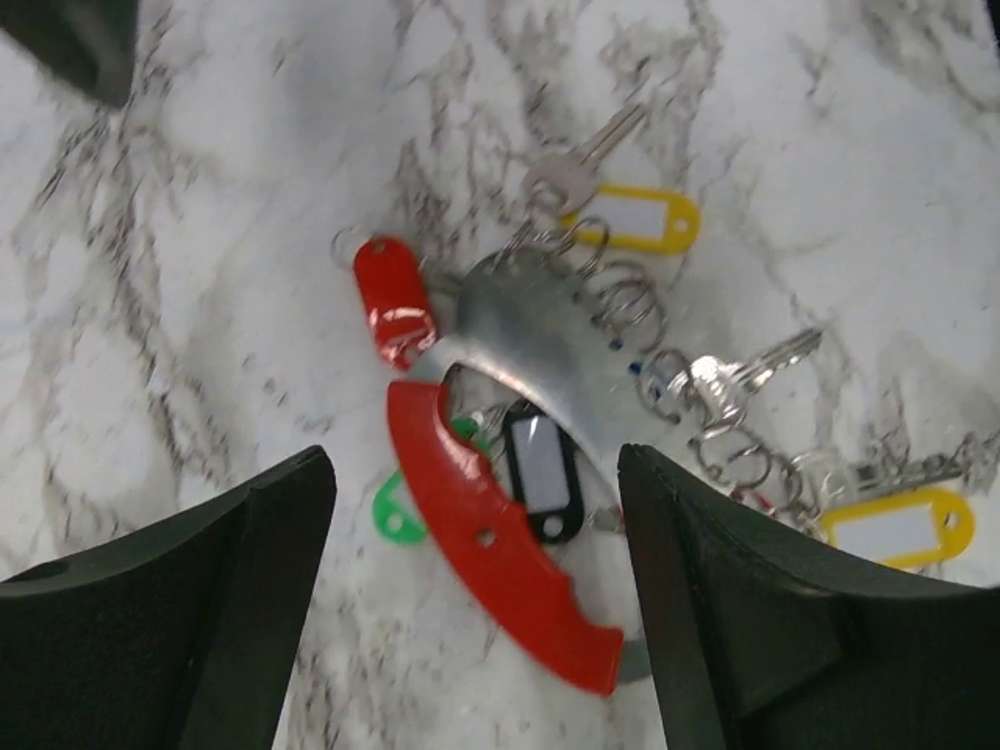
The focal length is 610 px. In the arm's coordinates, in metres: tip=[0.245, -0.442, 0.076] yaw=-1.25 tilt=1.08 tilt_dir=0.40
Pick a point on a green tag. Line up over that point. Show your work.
Green tag: at (397, 522)
Spot straight below the gripper: (507, 471)
Offset right in the picture ≈ -0.037 m
Offset up in the picture ≈ -0.016 m
Picture right, in the arm's axes = (cos(yaw), sin(yaw)) = (cos(-1.25), sin(-1.25)) = (0.315, -0.949)
Picture up, in the arm's axes = (-sin(yaw), cos(yaw)) = (0.949, 0.315)
Move = offset right × picture right + offset up × picture up = -0.037 × (0.315, -0.949) + (-0.016) × (0.949, 0.315) = (-0.027, 0.030) m
Target = tip + move = (0.245, -0.442) + (-0.027, 0.030) = (0.218, -0.412) m
Length of the move = √((-0.027)² + 0.030²) = 0.040 m
Lined up to begin with (within 0.02 m)? 0.040 ≥ 0.02, so no
